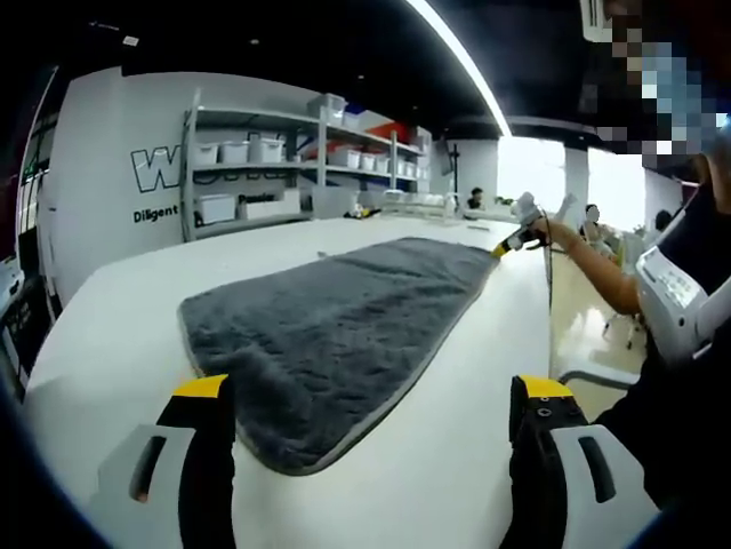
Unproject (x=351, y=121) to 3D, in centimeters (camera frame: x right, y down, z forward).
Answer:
(-26.5, -205.7, 284.2)

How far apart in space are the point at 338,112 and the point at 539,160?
15.958ft

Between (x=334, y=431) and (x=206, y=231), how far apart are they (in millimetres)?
2300

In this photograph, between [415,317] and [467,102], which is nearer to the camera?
[415,317]

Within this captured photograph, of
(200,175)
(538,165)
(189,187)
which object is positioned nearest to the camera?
(189,187)

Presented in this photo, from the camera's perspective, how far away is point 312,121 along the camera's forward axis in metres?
2.35

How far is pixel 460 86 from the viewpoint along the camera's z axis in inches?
118.97

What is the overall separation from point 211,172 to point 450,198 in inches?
96.36

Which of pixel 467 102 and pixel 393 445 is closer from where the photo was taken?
pixel 393 445

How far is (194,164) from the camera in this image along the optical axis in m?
1.60

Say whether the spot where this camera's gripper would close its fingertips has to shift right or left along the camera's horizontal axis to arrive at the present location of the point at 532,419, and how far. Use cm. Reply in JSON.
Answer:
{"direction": "right", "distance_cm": 6.2}

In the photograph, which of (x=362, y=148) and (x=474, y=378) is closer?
(x=474, y=378)

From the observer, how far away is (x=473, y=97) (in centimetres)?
340.1

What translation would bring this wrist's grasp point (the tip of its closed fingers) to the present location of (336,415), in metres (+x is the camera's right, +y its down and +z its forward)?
(-0.021, 0.048, 0.022)

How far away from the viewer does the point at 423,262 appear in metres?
0.51

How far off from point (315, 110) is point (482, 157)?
14.787 ft

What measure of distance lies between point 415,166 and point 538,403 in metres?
4.74

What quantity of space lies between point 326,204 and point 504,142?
5.09 meters

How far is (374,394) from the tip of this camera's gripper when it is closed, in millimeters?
63

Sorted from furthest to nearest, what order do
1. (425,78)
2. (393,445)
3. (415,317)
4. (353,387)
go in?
(425,78), (415,317), (353,387), (393,445)

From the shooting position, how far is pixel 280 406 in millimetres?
148

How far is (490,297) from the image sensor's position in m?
0.35

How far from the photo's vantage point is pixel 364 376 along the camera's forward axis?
189 millimetres

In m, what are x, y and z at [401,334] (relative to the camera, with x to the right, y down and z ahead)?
(0.033, 0.065, 0.251)

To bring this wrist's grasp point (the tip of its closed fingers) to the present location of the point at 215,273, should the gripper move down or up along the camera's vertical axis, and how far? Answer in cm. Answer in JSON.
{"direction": "up", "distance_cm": 4.9}

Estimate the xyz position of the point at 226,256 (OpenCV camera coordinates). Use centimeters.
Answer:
(-39.7, -4.5, 58.6)

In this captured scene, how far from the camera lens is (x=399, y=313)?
0.29 meters
